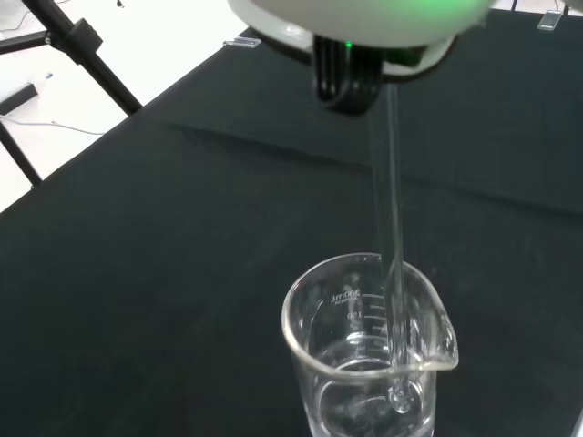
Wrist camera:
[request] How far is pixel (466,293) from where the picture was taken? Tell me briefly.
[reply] Estimated at 352 mm.
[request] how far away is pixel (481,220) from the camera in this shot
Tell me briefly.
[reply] Depth: 398 mm.
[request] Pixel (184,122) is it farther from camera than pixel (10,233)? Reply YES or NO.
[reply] YES.
